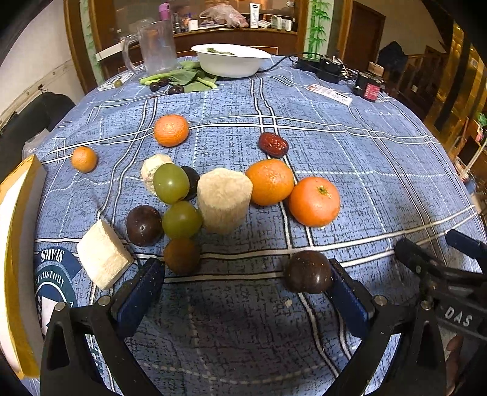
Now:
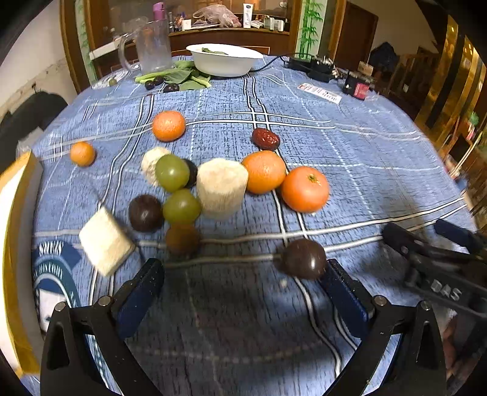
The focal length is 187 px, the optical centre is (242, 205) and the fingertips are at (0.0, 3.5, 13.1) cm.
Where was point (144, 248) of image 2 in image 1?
[143, 260]
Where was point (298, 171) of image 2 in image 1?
[307, 181]
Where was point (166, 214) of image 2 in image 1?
[165, 227]
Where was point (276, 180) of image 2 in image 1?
[284, 191]
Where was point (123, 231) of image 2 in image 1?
[122, 243]
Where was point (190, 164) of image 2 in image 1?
[191, 173]
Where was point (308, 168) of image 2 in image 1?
[318, 179]
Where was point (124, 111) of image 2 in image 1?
[127, 114]
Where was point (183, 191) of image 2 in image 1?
[183, 203]
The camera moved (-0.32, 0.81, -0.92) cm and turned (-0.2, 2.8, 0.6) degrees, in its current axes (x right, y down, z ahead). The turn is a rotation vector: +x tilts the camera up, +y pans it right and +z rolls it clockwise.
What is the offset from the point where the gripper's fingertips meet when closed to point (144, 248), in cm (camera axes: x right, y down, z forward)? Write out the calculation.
In image 1: (143, 260)
Lens distortion: too large to triangulate
Estimated depth ~ 11.5 cm
Right of the camera ~ -6.8 cm
Down from the camera ~ 3.0 cm
Offset = (right, down, depth) - fingertips = (-6.8, 3.0, 11.5) - (0.0, 3.5, 13.1) = (-6.8, -0.5, -1.6) cm
Between the fingers? no
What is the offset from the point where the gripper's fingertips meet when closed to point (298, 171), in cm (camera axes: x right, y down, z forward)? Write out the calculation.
In image 1: (307, 181)
Lens distortion: small
With the camera's turn undone = (307, 181) rotated by (0.2, -2.8, -0.6) degrees = (297, 180)
Parallax in y = 180 - 171 = 9 px, too small to triangulate
Estimated depth ~ 12.7 cm
Right of the camera = (x - centre x) * depth / focal length = (298 - 242) * 12.7 / 187 = 3.8 cm
Down from the camera = (y - centre y) * depth / focal length = (171 - 205) * 12.7 / 187 = -2.3 cm
Offset = (right, down, depth) - fingertips = (3.8, -2.3, 12.7) - (0.0, 3.5, 13.1) = (3.8, -5.8, -0.4) cm
Between the fingers? no
